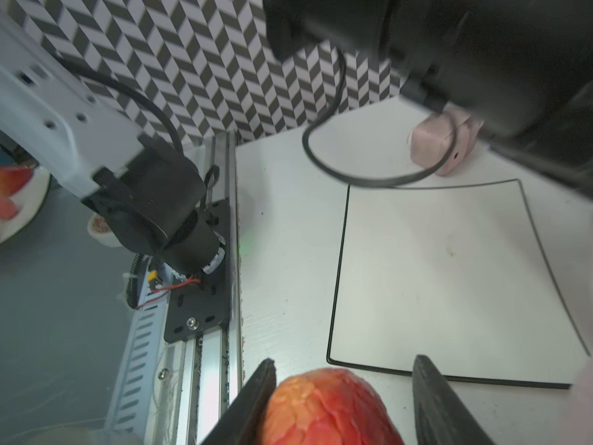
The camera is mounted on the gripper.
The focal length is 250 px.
Q1. What's the distance to the red fake strawberry located at 326,408 from the camera position? [centimeters] A rough figure will do.
A1. 7cm.

Q2. what is distance of the white square plate located at 439,289 to the camera
[centimeters] A rough figure will do.
A2. 24cm.

Q3. what is distance of the point at 196,61 to the camera
[centimeters] A rough figure will do.
A3. 47cm.

Q4. What depth does the camera see the point at 96,378 at? [centimeters] A rough figure will do.
A4. 30cm.

Q5. Tell me the distance from the viewpoint to the point at 206,34. [centimeters] A rough figure will do.
A5. 45cm.

Q6. How far back from the lens is the point at 169,295? [centimeters] A rough figure will do.
A6. 33cm.

